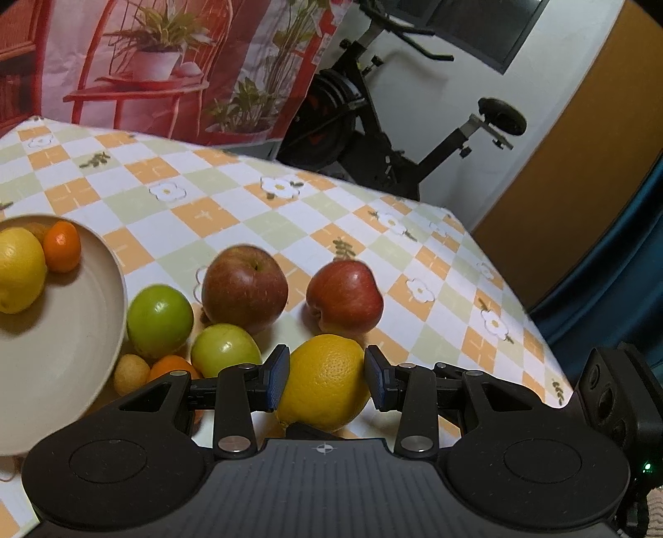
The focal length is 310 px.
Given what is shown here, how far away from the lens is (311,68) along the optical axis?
3.436 ft

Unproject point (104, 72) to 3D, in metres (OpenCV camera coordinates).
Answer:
(-0.527, -0.495, 0.467)

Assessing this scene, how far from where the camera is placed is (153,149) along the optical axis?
35.2cm

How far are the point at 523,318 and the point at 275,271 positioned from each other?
1.506ft

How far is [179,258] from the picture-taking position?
0.254 metres

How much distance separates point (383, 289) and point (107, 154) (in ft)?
1.288

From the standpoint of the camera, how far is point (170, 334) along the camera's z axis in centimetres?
16.9

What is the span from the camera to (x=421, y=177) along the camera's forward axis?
3.840 feet

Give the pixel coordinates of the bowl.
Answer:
(62, 352)

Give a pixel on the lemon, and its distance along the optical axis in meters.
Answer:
(324,381), 0.145 meters

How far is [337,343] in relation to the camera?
16.3cm

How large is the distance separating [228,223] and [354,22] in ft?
4.248

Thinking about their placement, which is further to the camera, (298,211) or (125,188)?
(298,211)

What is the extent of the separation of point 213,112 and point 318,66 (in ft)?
1.728

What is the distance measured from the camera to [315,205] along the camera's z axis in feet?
1.354

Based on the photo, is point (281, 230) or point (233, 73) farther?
point (233, 73)

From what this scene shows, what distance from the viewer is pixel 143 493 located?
40mm

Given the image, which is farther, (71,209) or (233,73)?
(233,73)

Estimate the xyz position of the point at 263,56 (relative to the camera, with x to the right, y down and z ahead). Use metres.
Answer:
(-0.211, -0.758, 0.834)
